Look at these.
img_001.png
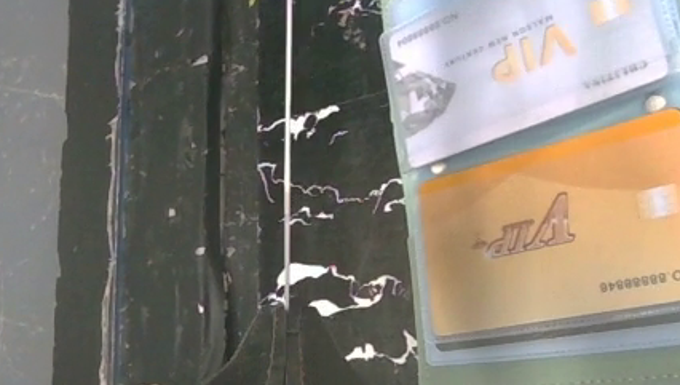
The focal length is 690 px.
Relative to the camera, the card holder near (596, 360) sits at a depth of 20.3 cm.
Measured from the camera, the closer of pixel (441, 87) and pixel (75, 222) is pixel (441, 87).
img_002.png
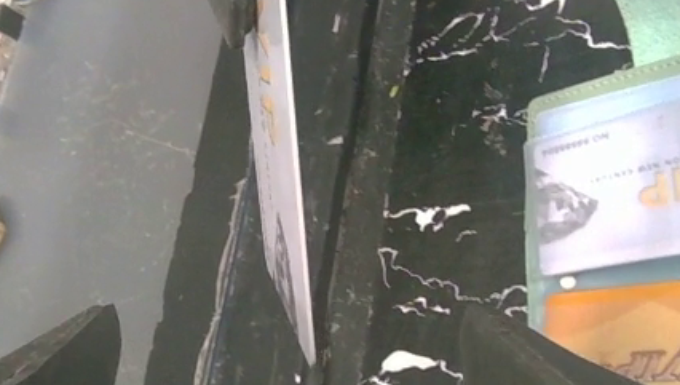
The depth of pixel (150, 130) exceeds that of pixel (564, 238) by 23.7 cm.
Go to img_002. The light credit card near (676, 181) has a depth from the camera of 23.5 cm.
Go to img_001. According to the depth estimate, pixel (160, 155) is 35.3 cm from the camera.
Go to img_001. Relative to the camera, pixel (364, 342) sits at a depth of 25.5 cm.
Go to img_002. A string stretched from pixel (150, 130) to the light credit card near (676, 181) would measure 35.5 cm.
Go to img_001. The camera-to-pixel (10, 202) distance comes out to 43.3 cm.
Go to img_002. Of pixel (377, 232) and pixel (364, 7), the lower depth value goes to pixel (377, 232).
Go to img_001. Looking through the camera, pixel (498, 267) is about 22.3 cm away.
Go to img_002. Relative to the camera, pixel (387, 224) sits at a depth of 32.0 cm.
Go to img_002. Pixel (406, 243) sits 30.8 cm from the camera.
